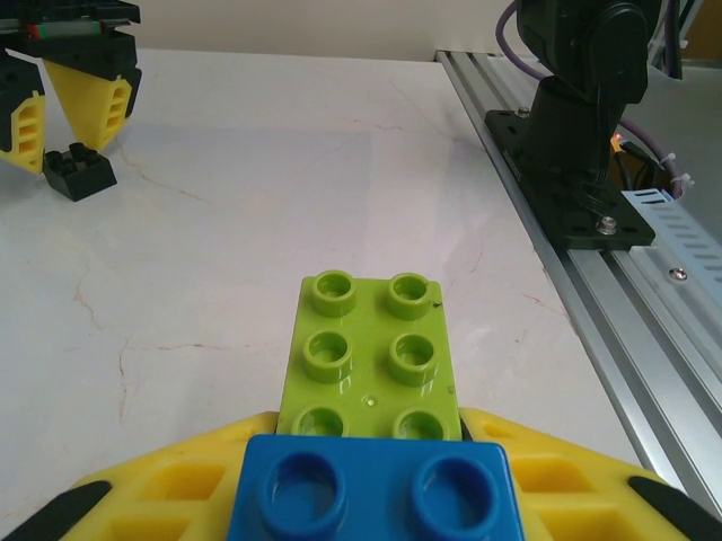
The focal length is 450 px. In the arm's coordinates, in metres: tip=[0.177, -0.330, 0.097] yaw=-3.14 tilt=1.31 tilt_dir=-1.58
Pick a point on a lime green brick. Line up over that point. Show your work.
Lime green brick: pixel (372, 361)
Spot straight below the gripper: (368, 434)
Error right in the picture: about 0.000 m
Error up in the picture: about 0.003 m
Picture right, in the arm's axes = (cos(yaw), sin(yaw)) = (cos(-3.14), sin(-3.14)) = (-1.000, -0.002)
Picture up, in the arm's axes = (-sin(yaw), cos(yaw)) = (0.002, -1.000)
Move = error right * picture right + error up * picture up = 0.000 * (-1.000, -0.002) + 0.003 * (0.002, -1.000) = (0.000, -0.003) m
Target = tip + move = (0.177, -0.330) + (0.000, -0.003) = (0.177, -0.333) m
Distance to move = sqrt(0.000^2 + (-0.003)^2) = 0.003 m
Lined up before the move (within 0.02 m)? 0.003 < 0.02, so yes
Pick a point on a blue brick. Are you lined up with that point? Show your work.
Blue brick: pixel (372, 490)
Spot straight below the gripper: (368, 434)
Error right in the picture: about -0.001 m
Error up in the picture: about -0.024 m
Picture right, in the arm's axes = (cos(yaw), sin(yaw)) = (cos(-3.14), sin(-3.14)) = (-1.000, -0.002)
Picture up, in the arm's axes = (-sin(yaw), cos(yaw)) = (0.002, -1.000)
Move = error right * picture right + error up * picture up = -0.001 * (-1.000, -0.002) + (-0.024) * (0.002, -1.000) = (0.001, 0.024) m
Target = tip + move = (0.177, -0.330) + (0.001, 0.024) = (0.178, -0.306) m
Distance to move = sqrt(0.001^2 + 0.024^2) = 0.024 m
Lined up (within 0.02 m)? 0.024 >= 0.02, so no
